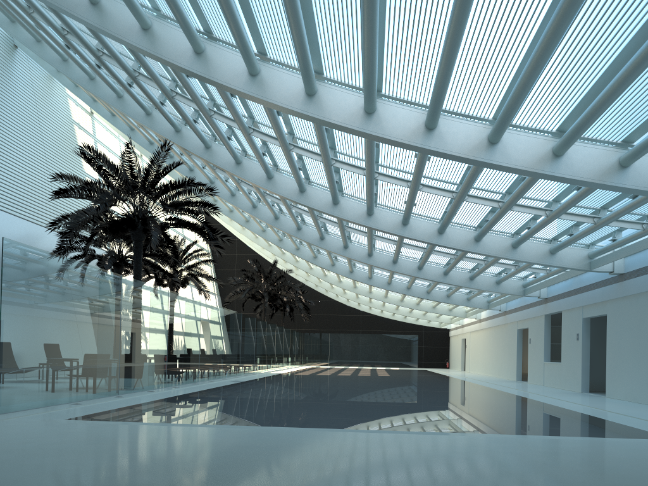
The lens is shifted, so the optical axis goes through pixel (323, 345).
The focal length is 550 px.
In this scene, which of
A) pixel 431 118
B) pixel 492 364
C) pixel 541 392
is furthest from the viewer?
pixel 492 364

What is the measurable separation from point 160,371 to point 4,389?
6202 millimetres

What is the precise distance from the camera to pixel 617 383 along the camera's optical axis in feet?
46.6

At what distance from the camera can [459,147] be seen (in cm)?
827

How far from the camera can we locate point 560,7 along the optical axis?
510cm

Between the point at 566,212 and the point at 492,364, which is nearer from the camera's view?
the point at 566,212

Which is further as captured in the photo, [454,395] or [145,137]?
[145,137]

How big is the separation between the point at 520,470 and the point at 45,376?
25.8ft

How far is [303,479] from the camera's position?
14.5ft

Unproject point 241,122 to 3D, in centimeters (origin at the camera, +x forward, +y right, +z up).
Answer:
(1123, -168, 454)

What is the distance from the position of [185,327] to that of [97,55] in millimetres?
7294

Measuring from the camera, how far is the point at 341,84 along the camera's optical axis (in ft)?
28.2

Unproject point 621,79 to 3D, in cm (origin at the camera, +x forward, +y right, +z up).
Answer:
(596, 322, 288)

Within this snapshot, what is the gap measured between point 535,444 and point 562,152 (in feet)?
14.3

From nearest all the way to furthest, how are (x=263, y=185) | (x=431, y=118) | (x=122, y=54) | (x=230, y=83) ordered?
(x=431, y=118) < (x=230, y=83) < (x=122, y=54) < (x=263, y=185)

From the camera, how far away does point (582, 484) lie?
447 cm

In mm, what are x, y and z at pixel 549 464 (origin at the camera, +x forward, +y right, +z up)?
(5302, 2168, -1139)

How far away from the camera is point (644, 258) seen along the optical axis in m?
12.9

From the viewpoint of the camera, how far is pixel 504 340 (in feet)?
87.0

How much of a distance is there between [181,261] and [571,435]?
900 inches

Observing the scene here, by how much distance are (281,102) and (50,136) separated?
19105mm

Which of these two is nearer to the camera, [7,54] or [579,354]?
[579,354]

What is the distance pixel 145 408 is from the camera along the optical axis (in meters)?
9.96
